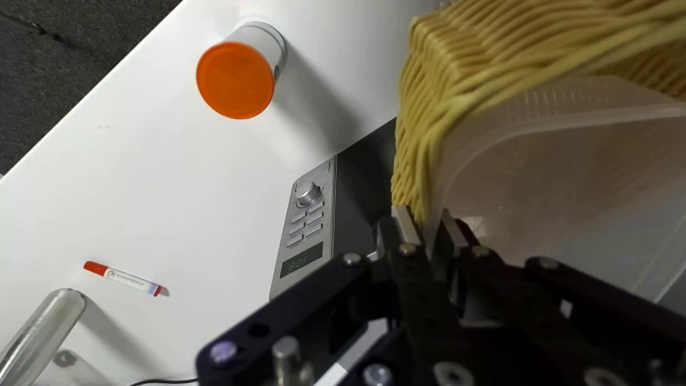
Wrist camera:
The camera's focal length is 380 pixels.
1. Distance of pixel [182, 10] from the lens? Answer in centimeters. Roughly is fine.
About 46 cm
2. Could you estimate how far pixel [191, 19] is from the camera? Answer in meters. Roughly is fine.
About 0.47 m
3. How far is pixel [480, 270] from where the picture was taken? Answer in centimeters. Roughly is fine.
About 12 cm
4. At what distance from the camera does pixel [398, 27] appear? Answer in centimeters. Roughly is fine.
About 47 cm
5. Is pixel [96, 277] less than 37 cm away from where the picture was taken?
No
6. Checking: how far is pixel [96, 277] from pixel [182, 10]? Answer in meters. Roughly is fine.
About 0.52 m
